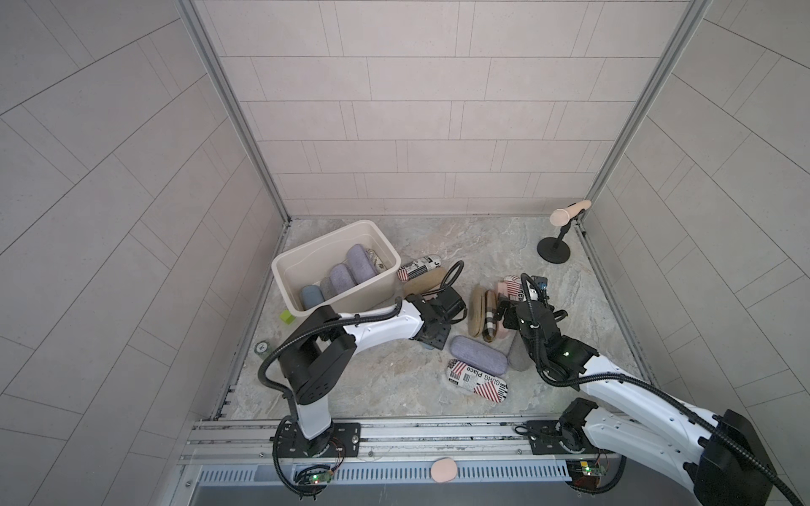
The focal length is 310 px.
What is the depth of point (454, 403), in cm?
79.6
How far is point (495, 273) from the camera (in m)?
1.063
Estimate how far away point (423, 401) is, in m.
0.801
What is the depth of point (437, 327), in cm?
64.2
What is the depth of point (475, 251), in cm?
112.2
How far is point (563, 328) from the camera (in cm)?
92.7
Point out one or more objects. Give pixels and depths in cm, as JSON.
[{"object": "lilac case", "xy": [342, 280], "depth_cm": 94.4}, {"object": "dark grey oval case", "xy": [328, 289], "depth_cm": 97.5}, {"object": "cream patterned glasses case", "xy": [377, 265], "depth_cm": 99.1}, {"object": "blue oval case", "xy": [311, 294], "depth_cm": 96.1}, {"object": "pink microphone on black stand", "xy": [556, 251], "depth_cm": 110.2}, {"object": "flag newspaper case front", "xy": [490, 387], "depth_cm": 79.2}]
